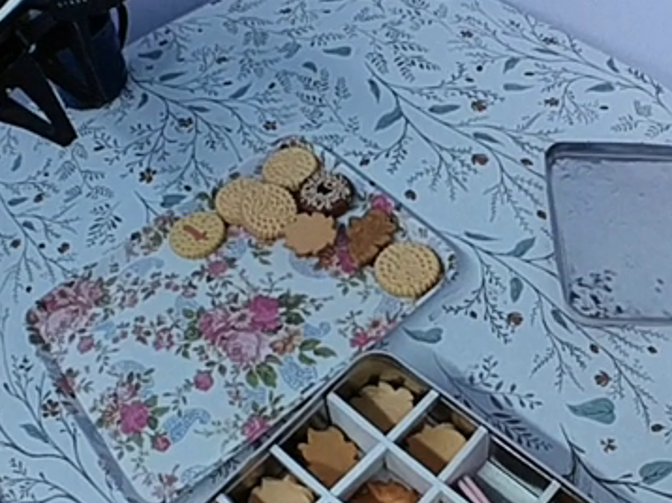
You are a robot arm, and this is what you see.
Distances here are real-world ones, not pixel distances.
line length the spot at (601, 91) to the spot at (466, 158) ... 177 millimetres.
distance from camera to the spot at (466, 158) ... 552 millimetres.
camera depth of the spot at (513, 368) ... 425 millimetres.
